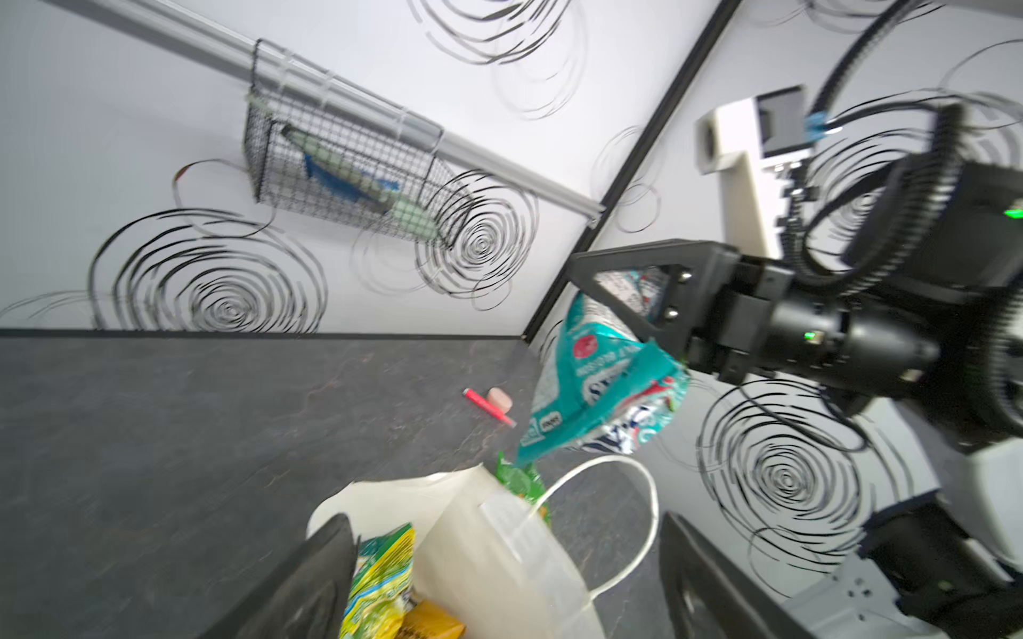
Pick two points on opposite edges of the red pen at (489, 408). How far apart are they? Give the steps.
True span ≈ 13.1 cm
Edge pixels: (464, 390), (513, 426)
Apparent span = sqrt((513 - 464)^2 + (426 - 390)^2) = 61 px
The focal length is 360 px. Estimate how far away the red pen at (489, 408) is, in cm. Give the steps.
Depth = focal length * true span / apparent span = 360 * 13.1 / 61 = 77.3 cm
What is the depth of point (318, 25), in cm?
46.5
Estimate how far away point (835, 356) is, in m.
0.203
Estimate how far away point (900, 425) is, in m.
0.578
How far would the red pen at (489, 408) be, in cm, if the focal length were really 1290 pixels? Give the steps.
Depth = focal length * true span / apparent span = 1290 * 13.1 / 61 = 277.0 cm
